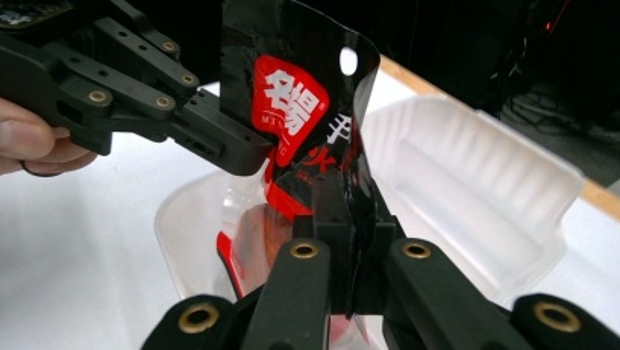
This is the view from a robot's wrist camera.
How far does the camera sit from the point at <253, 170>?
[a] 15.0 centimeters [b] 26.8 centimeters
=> [a]
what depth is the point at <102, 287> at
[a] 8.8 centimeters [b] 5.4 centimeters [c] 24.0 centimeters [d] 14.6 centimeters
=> [c]
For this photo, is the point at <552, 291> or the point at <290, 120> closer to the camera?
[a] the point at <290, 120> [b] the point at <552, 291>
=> [a]
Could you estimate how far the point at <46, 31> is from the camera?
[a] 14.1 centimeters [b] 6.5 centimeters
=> [a]
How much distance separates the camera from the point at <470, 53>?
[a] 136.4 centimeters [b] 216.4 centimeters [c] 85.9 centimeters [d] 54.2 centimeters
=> [a]
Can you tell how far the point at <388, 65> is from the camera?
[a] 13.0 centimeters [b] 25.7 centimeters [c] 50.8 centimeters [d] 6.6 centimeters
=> [c]
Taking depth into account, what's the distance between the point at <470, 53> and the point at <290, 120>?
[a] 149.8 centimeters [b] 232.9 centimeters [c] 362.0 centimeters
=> [a]
